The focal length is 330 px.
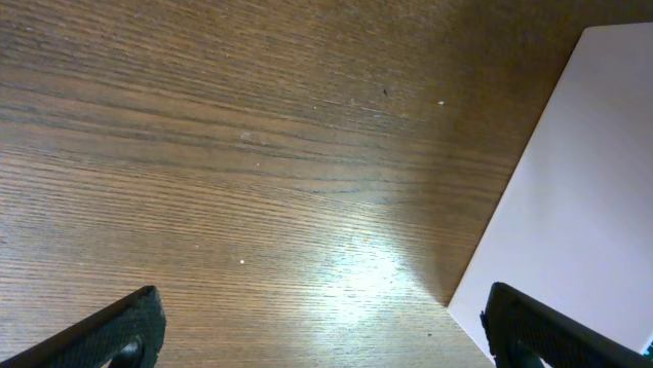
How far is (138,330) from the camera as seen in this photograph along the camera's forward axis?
83mm

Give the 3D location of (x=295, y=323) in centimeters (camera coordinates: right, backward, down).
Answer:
(-1.9, -19.8, 8.3)

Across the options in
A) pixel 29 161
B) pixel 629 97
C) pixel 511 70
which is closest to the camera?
pixel 29 161

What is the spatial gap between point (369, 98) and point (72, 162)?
0.132 m

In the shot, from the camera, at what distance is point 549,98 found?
19.2cm

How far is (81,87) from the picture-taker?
0.419 feet

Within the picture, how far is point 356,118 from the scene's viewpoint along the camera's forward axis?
164 millimetres

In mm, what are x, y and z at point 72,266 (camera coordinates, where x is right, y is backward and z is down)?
(-115, -150, 38)

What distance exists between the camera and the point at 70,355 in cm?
6.2

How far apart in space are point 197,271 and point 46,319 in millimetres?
70

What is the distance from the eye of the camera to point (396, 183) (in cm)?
18.3

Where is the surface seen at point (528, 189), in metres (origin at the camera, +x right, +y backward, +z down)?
(0.116, -0.190, 0.003)

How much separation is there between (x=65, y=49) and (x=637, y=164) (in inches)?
9.36

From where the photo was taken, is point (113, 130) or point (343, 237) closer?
point (113, 130)

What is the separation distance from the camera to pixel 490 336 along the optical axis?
0.306 feet

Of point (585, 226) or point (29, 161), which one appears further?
point (585, 226)

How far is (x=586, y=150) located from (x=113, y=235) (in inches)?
9.13

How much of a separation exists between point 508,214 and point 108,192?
0.694 feet

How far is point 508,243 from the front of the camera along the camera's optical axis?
19.4 cm

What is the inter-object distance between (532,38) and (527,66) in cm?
1.4

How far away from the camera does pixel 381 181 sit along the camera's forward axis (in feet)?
0.591

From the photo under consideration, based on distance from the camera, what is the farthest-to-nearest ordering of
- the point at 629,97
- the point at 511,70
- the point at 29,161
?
1. the point at 511,70
2. the point at 629,97
3. the point at 29,161

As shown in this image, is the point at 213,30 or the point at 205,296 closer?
the point at 213,30
